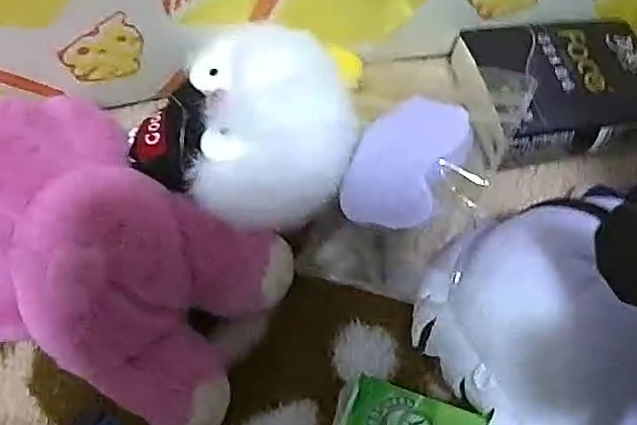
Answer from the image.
To pick up the white fluffy plush near (281, 120), how wide is it across? [cm] Just the number.
4
How far into the scene is the pink plush bear near (73, 253), counting from the camera? [cm] Just the number.
13
What's the range from the camera to the white fluffy plush near (281, 120)? [cm] Just the number.
16
